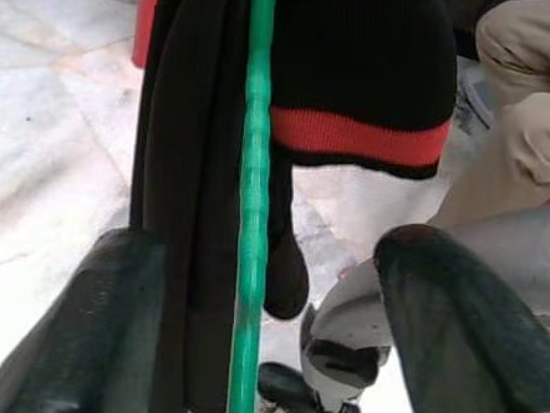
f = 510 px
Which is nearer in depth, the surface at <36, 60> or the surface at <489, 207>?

the surface at <489, 207>

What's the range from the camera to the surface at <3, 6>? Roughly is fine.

123 cm

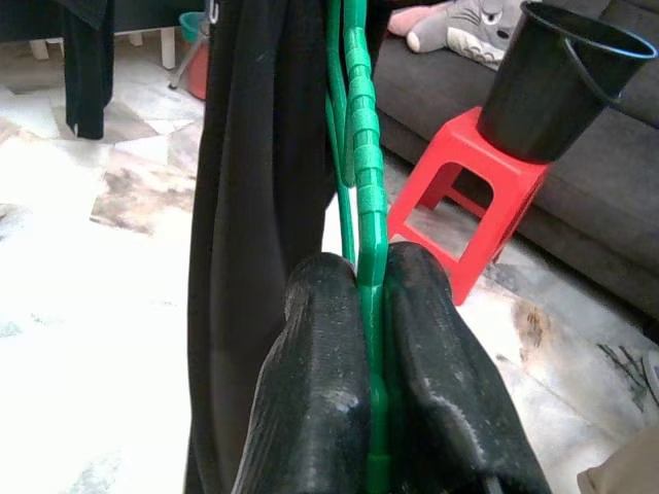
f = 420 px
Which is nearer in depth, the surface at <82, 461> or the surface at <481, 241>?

the surface at <82, 461>

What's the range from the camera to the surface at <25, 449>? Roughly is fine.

72 cm

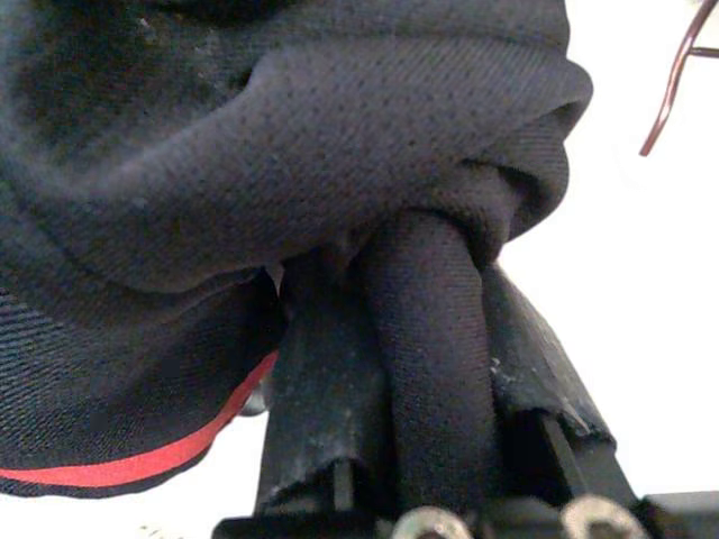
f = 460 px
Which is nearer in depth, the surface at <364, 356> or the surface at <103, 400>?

the surface at <364, 356>

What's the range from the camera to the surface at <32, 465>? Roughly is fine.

9 cm

